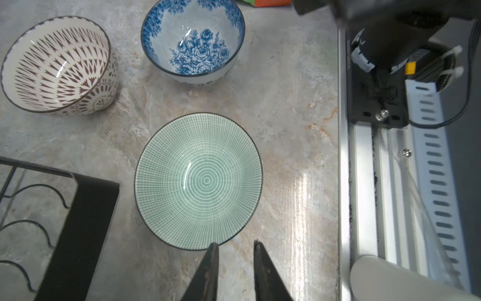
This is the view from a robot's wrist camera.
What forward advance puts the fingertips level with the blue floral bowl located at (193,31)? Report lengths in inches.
Approximately 8 inches.

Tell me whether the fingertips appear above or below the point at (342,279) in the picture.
The fingertips appear above the point at (342,279) in the picture.

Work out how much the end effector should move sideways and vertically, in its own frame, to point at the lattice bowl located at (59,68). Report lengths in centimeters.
The sideways and vertical offset from the gripper's axis to the lattice bowl located at (59,68) is 22 centimeters to the left and 8 centimeters up.

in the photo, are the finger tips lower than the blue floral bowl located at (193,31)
Yes.

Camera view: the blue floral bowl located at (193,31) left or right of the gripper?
Pretty sure it's left.

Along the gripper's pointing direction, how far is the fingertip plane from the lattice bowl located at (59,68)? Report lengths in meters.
0.17 meters more.

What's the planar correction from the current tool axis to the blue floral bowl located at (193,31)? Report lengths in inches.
It's 2 inches to the left and 5 inches up.

